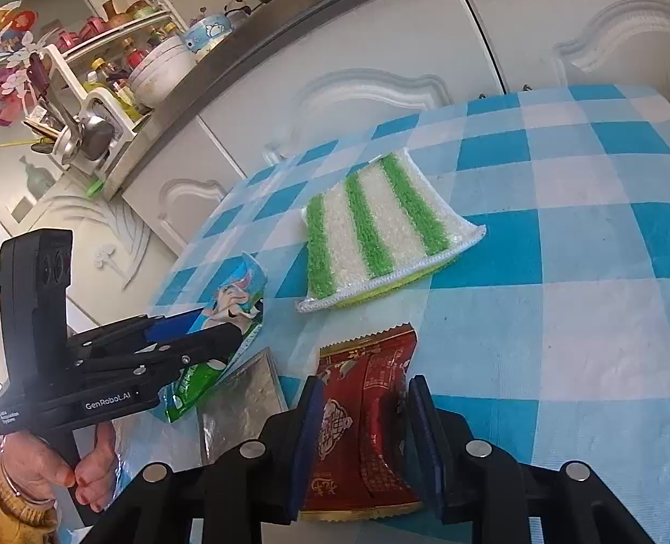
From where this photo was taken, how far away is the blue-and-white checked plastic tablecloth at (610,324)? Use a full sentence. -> The distance from the camera to the blue-and-white checked plastic tablecloth at (610,324) is 9.8 cm.
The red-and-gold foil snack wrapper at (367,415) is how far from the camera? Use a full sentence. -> From the viewpoint of this photo, the red-and-gold foil snack wrapper at (367,415) is 11.0 cm away.
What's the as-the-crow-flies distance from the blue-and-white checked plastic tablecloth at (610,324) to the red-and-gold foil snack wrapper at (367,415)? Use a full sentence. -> Measured point to point, the blue-and-white checked plastic tablecloth at (610,324) and the red-and-gold foil snack wrapper at (367,415) are 10.4 cm apart.
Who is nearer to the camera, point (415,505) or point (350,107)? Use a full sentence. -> Between point (415,505) and point (350,107), the one that comes first in depth is point (415,505).
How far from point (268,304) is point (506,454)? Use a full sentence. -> As the crow flies, point (506,454) to point (268,304) is 18.9 cm.
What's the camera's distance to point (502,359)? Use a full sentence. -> The estimated depth of point (502,359) from the camera is 11.7 cm.
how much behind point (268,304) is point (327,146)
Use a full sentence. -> Behind point (268,304), at a greater camera distance, sits point (327,146), by 19.1 cm.
